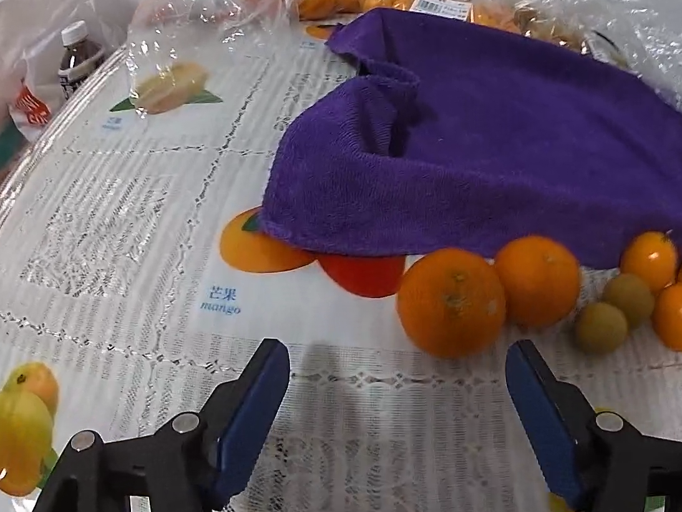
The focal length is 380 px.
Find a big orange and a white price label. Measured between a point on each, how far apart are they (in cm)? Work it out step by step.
Big orange: pixel (451, 301), depth ≈ 12.8 cm
White price label: pixel (443, 4), depth ≈ 32.7 cm
Difference in the image plane ≈ 26.0 cm
Depth difference = 32.7 − 12.8 = 19.9 cm
Distance = √(difference in the image plane² + depth difference²) = √(26.0² + 19.9²) = 32.7 cm
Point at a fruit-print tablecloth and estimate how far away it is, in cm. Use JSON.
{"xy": [111, 211], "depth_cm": 15.9}
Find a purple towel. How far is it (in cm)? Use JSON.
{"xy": [505, 148], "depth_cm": 22.8}
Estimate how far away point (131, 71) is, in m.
0.199
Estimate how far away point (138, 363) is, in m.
0.119
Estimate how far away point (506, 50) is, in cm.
29.2
